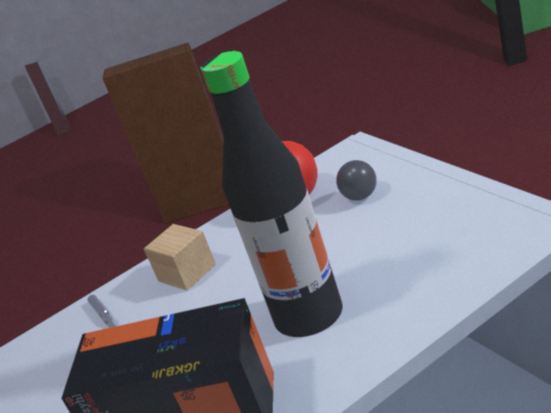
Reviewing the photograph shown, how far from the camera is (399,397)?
866mm

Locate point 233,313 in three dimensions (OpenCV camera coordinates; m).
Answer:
(-0.030, 0.076, 0.569)

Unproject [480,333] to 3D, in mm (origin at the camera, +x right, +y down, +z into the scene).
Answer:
(227, 140, 885)

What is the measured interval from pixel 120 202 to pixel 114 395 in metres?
2.570

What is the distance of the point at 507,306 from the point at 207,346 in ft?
1.272

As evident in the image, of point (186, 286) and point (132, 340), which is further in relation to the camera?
point (186, 286)

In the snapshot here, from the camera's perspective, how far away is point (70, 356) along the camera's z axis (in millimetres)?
713

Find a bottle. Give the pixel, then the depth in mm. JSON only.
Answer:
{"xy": [271, 206], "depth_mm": 581}

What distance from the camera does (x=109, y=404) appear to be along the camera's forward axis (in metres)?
0.549

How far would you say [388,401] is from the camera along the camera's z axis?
0.866m

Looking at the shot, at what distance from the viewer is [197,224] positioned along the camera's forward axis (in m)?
2.759

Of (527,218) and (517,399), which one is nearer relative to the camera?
(527,218)

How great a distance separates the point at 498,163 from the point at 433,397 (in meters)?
1.810

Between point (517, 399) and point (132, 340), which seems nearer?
point (132, 340)

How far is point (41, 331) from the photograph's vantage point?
0.759 m

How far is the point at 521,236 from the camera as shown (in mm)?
674

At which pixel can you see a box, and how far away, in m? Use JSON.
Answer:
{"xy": [174, 365], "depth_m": 0.540}

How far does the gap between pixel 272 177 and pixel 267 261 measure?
71 mm

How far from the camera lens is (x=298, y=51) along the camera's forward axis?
3871 millimetres
